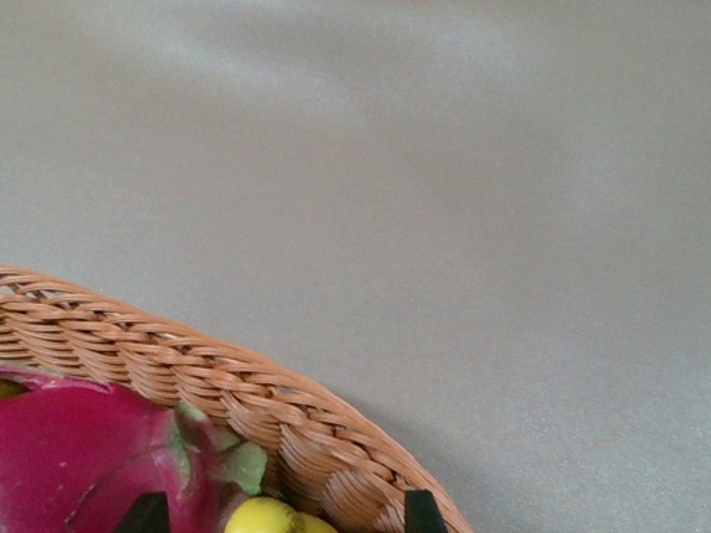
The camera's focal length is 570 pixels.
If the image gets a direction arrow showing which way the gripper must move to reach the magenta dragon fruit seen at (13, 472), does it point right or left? left
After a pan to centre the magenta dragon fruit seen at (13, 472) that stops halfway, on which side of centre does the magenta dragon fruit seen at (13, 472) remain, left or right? left
